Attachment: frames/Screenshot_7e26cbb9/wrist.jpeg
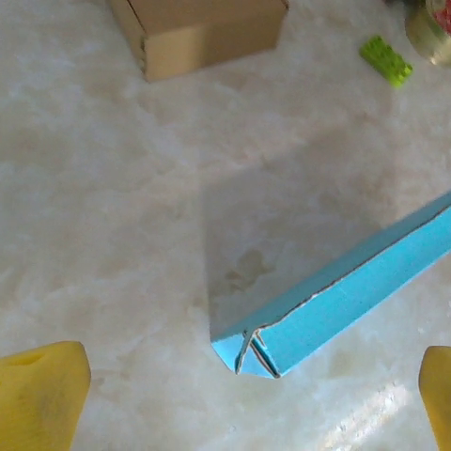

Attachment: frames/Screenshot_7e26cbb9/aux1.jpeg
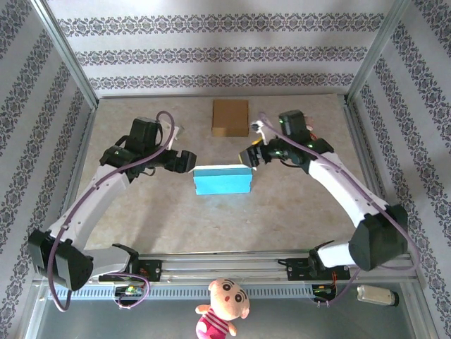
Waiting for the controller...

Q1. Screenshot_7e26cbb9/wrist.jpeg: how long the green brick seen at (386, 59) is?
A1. ~6.3cm

